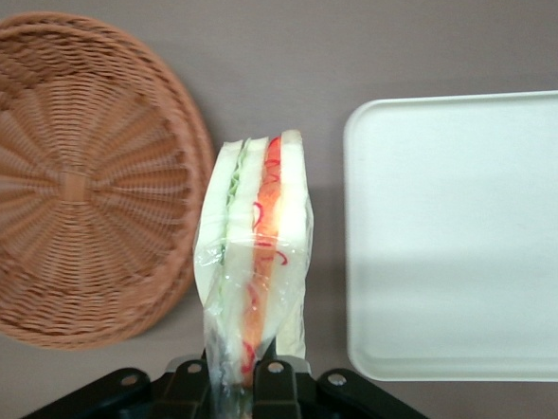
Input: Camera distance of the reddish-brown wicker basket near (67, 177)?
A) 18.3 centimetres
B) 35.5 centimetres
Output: B
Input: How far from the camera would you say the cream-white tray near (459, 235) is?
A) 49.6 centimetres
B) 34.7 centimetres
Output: B
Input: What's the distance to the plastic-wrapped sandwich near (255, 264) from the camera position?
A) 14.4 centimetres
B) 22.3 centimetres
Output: A
